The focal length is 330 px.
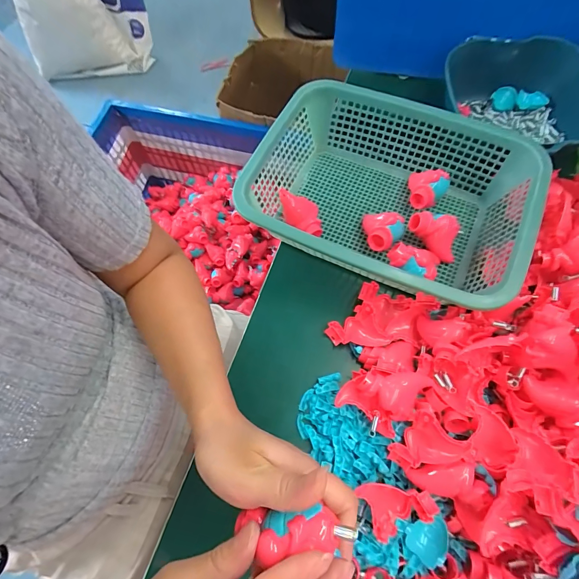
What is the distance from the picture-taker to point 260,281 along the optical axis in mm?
938

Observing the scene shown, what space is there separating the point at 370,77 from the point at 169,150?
0.764 metres

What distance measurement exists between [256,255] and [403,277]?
2.191 ft

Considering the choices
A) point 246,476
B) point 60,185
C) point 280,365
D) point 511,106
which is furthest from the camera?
point 511,106

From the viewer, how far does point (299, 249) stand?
0.472 metres

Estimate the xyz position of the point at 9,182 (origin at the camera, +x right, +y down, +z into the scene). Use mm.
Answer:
(-153, -58, 185)

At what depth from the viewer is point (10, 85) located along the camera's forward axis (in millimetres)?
180

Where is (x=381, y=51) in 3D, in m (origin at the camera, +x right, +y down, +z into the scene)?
(0.176, -0.450, 0.654)

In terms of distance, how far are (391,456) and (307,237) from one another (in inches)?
10.13

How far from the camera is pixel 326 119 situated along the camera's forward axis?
518 mm

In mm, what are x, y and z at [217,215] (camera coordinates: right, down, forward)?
(-219, -222, 1008)

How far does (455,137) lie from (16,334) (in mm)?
534

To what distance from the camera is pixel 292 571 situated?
0.517 feet

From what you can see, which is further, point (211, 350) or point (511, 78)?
point (511, 78)

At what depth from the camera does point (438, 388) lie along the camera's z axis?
35.7cm

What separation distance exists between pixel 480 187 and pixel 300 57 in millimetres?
900

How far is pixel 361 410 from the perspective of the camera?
37.0 cm

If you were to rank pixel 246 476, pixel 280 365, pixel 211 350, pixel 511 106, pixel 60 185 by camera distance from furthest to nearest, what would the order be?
1. pixel 511 106
2. pixel 280 365
3. pixel 211 350
4. pixel 60 185
5. pixel 246 476

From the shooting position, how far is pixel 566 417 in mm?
321

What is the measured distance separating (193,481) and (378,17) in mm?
763

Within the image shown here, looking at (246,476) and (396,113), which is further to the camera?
(396,113)

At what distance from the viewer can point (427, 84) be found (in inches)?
23.66

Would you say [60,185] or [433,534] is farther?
[433,534]
